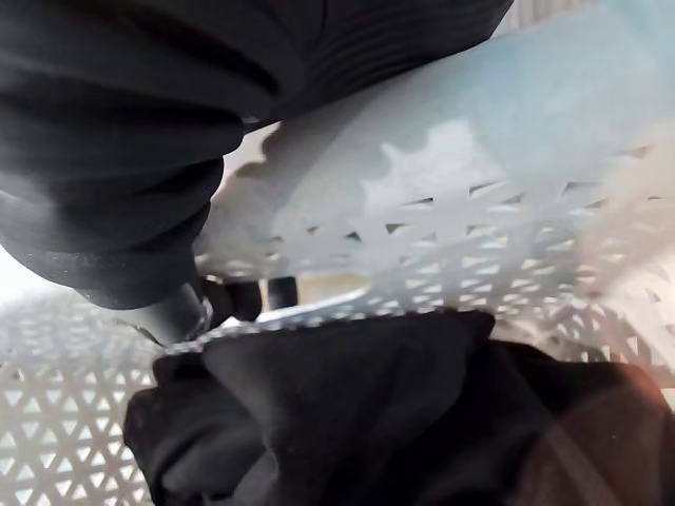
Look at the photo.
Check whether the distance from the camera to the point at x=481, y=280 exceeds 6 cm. yep
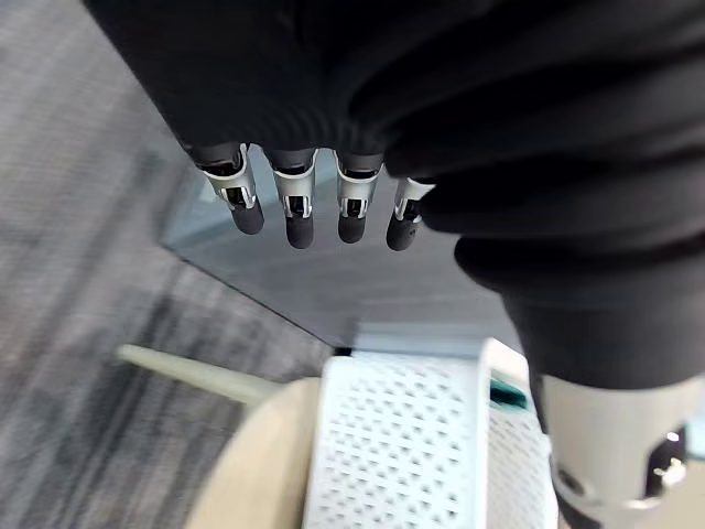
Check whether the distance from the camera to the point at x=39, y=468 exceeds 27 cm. yep
